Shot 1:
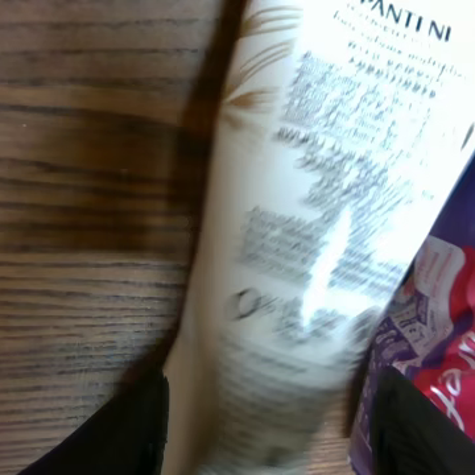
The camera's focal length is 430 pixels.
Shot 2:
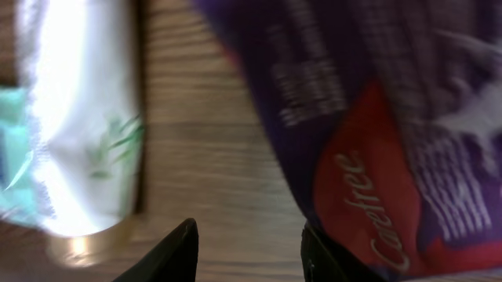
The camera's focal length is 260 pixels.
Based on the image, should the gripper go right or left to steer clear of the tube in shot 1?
Left

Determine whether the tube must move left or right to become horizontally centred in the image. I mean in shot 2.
Right

